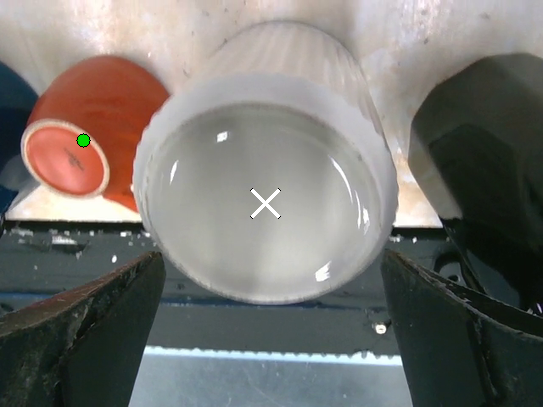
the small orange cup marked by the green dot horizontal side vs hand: Left
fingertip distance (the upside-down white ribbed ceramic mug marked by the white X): 0.045 meters
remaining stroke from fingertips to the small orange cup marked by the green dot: 0.036 meters
